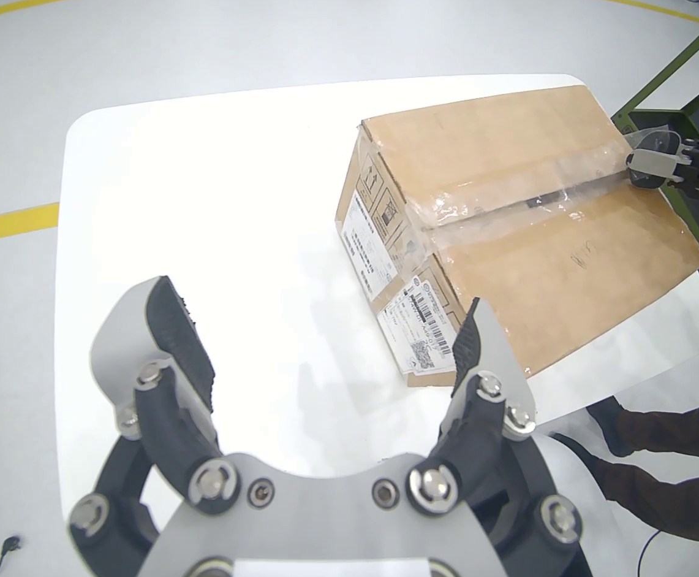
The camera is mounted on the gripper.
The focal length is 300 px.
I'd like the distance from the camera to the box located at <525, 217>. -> 25.3 cm.
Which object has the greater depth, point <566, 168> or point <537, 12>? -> Point <537, 12>.
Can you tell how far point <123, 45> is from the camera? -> 122.4 cm.
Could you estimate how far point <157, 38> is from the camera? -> 127.2 cm.
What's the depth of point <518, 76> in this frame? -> 57.7 cm.
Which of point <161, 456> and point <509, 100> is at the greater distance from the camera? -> Point <509, 100>.
